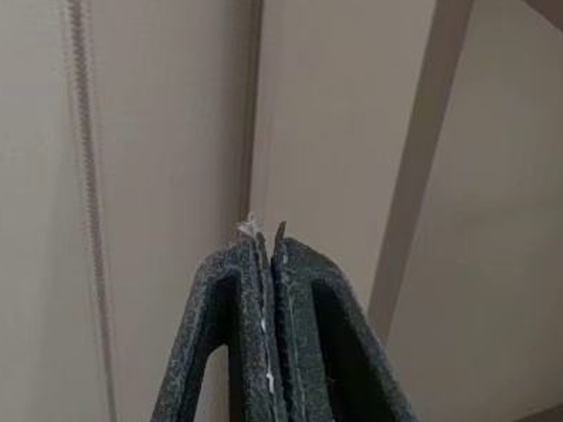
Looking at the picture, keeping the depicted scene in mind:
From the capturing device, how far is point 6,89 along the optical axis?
0.51m

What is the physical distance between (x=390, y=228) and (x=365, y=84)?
0.07m

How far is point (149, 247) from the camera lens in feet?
2.15

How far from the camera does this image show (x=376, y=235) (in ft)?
1.50

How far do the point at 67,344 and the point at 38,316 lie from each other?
0.05m

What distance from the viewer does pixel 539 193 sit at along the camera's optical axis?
0.78m

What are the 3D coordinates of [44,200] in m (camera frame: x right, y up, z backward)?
(-0.149, 0.007, -0.577)

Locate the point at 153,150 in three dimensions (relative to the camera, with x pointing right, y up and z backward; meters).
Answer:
(-0.083, 0.039, -0.600)

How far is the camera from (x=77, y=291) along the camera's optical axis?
0.65 meters

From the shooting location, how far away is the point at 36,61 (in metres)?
0.51

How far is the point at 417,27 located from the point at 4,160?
0.27 m

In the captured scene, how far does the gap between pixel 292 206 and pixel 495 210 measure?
0.27 meters

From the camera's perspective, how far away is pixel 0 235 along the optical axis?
577 millimetres

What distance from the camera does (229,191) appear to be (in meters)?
0.66

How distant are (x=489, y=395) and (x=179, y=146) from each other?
1.754 feet

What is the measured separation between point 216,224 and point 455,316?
0.27m

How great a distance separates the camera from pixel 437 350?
86.7 centimetres

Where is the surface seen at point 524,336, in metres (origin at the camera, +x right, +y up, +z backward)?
(0.238, -0.125, -0.939)
